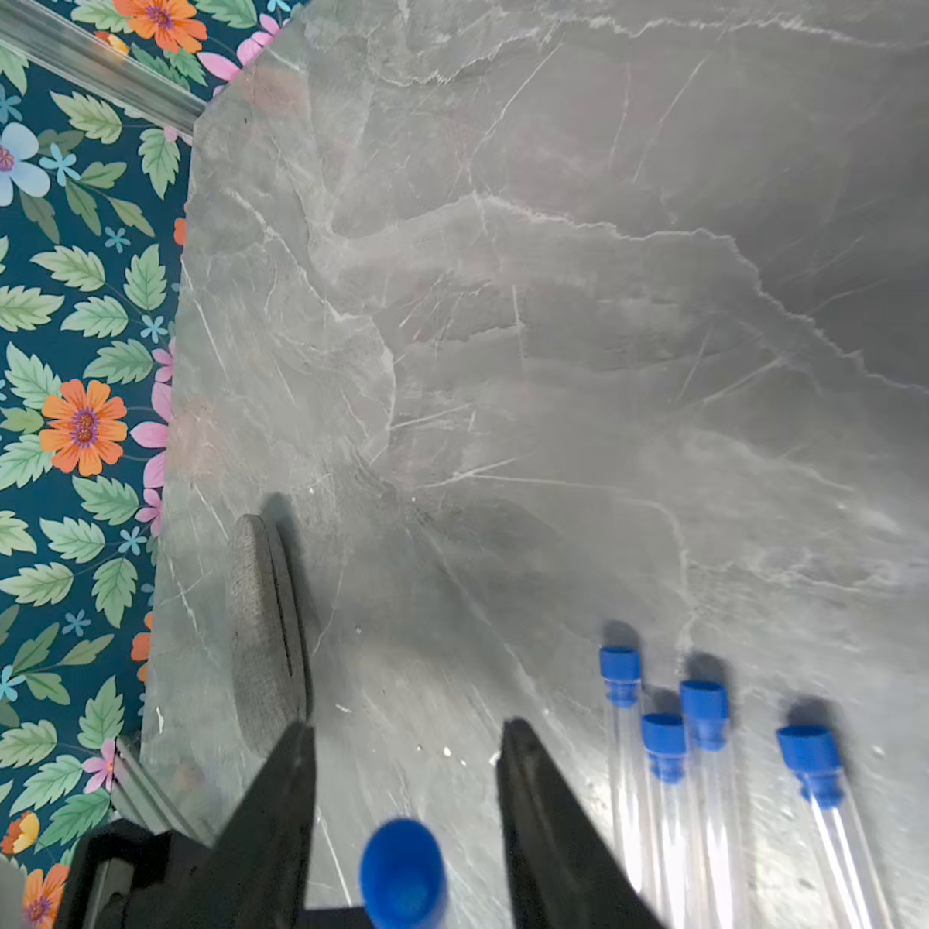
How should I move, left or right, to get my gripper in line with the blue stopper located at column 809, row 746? Right for the blue stopper located at column 809, row 746.
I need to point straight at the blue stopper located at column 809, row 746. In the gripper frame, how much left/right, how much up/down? You'd move 13.4cm to the right and 6.6cm down.
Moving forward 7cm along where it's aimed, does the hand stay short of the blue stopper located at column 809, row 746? nope
